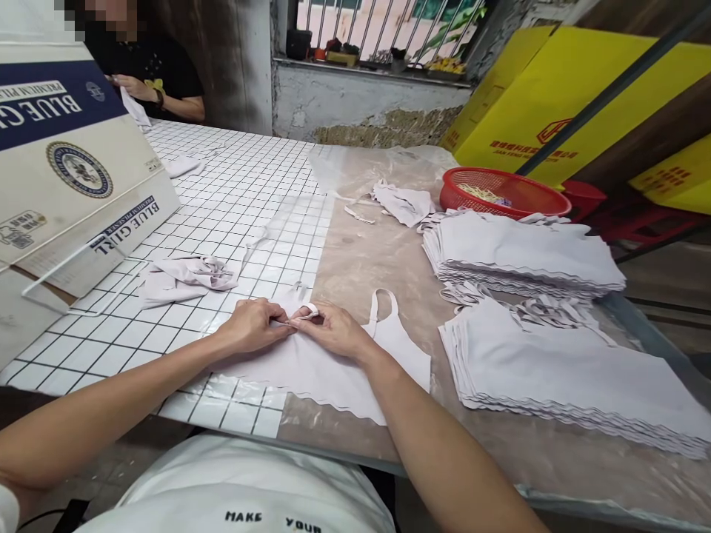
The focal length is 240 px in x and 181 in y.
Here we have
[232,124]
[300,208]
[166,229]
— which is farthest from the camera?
[232,124]

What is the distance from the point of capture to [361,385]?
0.326 meters

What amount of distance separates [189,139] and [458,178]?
3.157ft

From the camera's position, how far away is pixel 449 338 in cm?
41.1

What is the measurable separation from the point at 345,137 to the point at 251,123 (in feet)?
2.292

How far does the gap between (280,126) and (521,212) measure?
1.877m

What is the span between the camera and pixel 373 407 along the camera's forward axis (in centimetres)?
31.2

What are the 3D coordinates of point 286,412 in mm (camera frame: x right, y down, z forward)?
(-85, 238, 276)

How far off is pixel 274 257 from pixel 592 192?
2136 millimetres

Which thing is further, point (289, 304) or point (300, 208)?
point (300, 208)

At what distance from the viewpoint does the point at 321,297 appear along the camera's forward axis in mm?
416

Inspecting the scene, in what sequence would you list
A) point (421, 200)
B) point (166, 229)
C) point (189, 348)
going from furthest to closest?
point (421, 200) → point (166, 229) → point (189, 348)

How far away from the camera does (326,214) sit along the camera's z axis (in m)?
0.612

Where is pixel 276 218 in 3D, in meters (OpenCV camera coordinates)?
(-0.194, -0.156, 0.547)

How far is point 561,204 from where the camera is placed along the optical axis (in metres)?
0.755

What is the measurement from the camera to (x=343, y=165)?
0.840 metres

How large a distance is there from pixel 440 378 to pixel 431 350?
0.165 ft

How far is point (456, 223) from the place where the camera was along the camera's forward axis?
537mm

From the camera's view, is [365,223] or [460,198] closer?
[365,223]

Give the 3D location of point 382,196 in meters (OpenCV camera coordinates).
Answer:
(0.066, -0.268, 0.719)

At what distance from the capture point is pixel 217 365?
284 mm

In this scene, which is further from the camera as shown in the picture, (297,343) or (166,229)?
(166,229)

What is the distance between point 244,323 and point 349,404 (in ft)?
0.624
